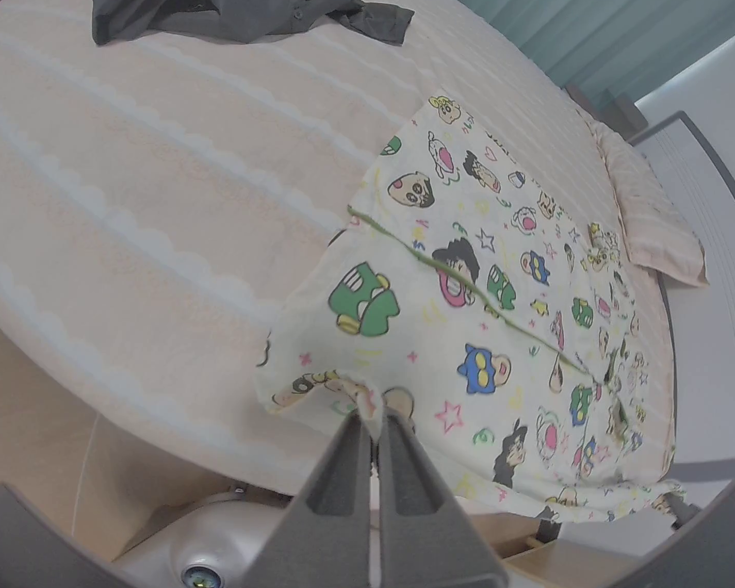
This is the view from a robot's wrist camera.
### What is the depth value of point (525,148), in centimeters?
roughly 36.6 centimeters

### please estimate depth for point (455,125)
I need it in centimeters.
roughly 28.6 centimeters

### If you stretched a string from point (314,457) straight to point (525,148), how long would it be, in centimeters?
roughly 50.1 centimeters

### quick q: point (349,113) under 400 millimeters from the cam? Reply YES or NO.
YES

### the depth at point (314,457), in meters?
roughly 0.145 meters

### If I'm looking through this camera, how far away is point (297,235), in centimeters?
roughly 17.2 centimeters

